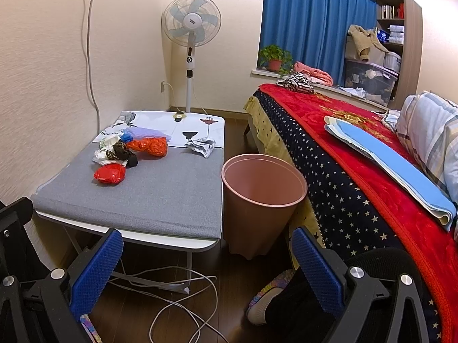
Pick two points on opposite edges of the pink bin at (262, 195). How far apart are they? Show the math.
Actual size ≈ 32.4 cm
Edges: (262, 154), (266, 253)
Size in pixels = √((266 − 262)² + (253 − 154)²) = 99 px
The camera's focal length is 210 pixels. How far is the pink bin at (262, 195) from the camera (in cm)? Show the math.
Depth = focal length × actual size ÷ size in pixels = 210 × 32.4 ÷ 99 = 68.7 cm
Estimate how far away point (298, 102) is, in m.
0.874
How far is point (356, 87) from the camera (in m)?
1.870
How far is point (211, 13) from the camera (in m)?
1.182
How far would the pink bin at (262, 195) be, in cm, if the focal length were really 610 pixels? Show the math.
Depth = focal length × actual size ÷ size in pixels = 610 × 32.4 ÷ 99 = 199.6 cm
